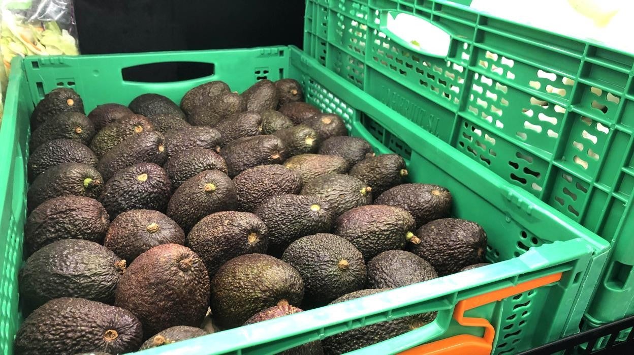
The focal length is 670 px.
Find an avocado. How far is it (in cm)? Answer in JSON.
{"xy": [71, 272], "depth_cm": 59.2}
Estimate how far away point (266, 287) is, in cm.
59.2
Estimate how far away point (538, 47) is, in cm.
62.0
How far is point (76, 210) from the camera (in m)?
0.664
